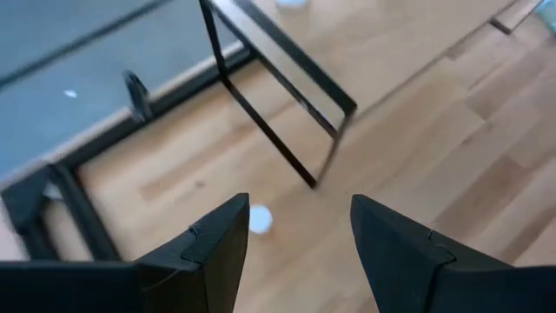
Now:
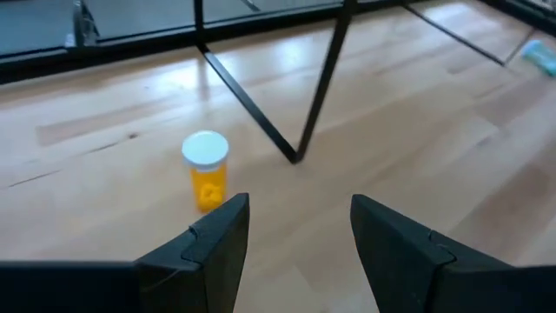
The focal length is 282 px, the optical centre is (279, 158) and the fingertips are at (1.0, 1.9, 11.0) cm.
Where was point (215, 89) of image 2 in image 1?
[246, 127]
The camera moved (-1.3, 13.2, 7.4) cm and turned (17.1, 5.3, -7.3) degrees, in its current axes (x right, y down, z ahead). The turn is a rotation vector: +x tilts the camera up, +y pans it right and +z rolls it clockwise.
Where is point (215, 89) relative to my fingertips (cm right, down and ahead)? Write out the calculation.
Match in image 1: (246, 127)
Lens distortion: small
Corrected for the turn = (246, 127) rotated by (-17.1, -5.3, 7.3) degrees = (217, 206)
Shift in y = 206 - 89 = 117 px
Pixels from centre = 206 - 158 = 48 px
Depth = (focal length * move down - pixels from centre * move ahead) / shift = (282 * 13.2 - 48 * 7.4) / 117 = (3722.4 - 355.2) / 117 = 3367.2 / 117 = 28.8 cm
Right of the camera = (x - centre x) * depth / focal length = (215 - 279) * 28.8 / 282 = -6.5 cm
Down from the camera = (y - centre y) * depth / focal length = (89 - 158) * 28.8 / 282 = -7.0 cm
Offset = (right, down, depth) - fingertips = (-6.5, -7.0, 28.8) - (1.0, 1.9, 11.0) = (-7.5, -8.9, 17.8) cm
Would the fingertips close on that exact spot? no
